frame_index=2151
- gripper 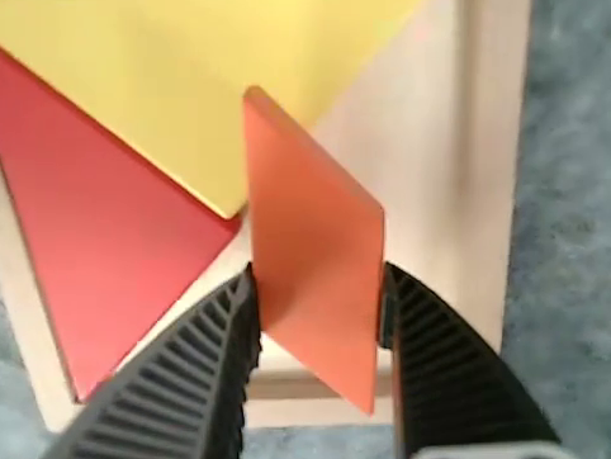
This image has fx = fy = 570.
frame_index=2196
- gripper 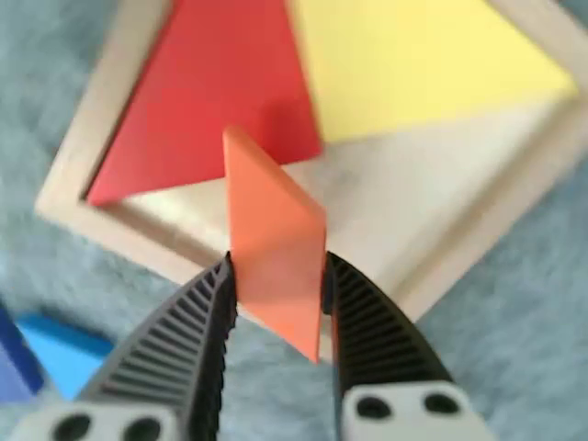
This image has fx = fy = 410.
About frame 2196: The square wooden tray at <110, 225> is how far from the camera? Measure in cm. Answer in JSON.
{"estimate_cm": 12.4}
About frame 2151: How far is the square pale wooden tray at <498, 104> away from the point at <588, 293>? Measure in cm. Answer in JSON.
{"estimate_cm": 6.1}
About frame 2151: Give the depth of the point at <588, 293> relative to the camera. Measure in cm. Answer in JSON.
{"estimate_cm": 14.4}
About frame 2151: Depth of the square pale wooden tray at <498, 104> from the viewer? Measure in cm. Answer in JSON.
{"estimate_cm": 11.5}
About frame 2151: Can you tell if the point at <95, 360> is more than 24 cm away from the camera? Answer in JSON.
{"estimate": false}
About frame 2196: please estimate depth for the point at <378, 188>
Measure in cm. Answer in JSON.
{"estimate_cm": 12.9}
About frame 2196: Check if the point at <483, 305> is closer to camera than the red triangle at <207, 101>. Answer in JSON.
{"estimate": false}
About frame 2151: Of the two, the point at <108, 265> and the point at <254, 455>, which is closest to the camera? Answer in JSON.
{"estimate": "point at <108, 265>"}
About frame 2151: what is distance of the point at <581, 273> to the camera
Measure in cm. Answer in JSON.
{"estimate_cm": 14.2}
